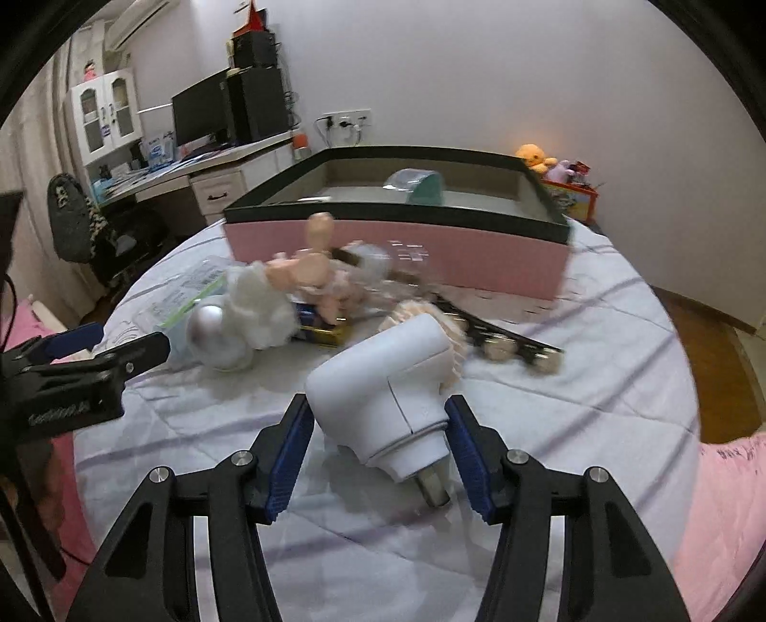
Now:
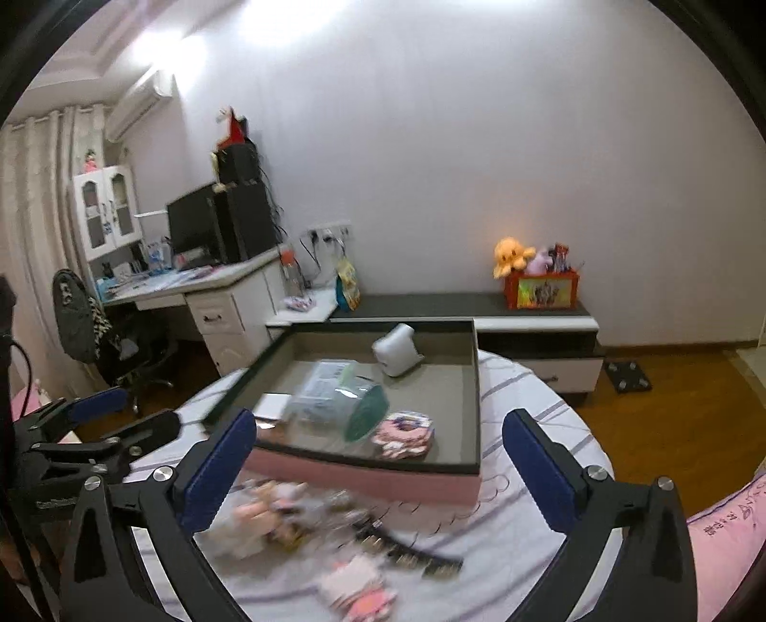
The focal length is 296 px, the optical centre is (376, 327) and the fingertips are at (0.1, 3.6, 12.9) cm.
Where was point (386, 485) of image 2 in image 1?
[457, 258]
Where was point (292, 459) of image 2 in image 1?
[342, 221]
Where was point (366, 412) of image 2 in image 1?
[428, 186]
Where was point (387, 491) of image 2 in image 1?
[458, 269]
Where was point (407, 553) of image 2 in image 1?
[496, 333]
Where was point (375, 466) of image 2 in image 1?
[446, 222]
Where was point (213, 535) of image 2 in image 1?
[228, 298]
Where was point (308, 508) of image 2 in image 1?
[366, 259]
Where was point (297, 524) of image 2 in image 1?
[346, 296]
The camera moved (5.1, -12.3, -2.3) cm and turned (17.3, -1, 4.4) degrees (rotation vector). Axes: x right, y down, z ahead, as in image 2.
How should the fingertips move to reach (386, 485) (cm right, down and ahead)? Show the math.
In image 1: (457, 258)
Lens distortion: too large to triangulate
Depth: about 21.3 cm
Right of the camera: about 0.8 cm
Down from the camera: about 12.6 cm
Offset = (right, down, depth) - fingertips = (0.8, 12.6, 21.3) - (0.1, 3.6, 12.9) = (0.7, 9.0, 8.4) cm
Is that point where the fingertips would close? no
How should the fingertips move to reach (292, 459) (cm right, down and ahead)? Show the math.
In image 1: (342, 221)
Lens distortion: too large to triangulate
Depth: about 22.9 cm
Right of the camera: about -7.3 cm
Down from the camera: about 11.3 cm
Offset = (right, down, depth) - fingertips = (-7.3, 11.3, 22.9) - (0.1, 3.6, 12.9) = (-7.4, 7.7, 10.0) cm
Is that point where the fingertips would close? no
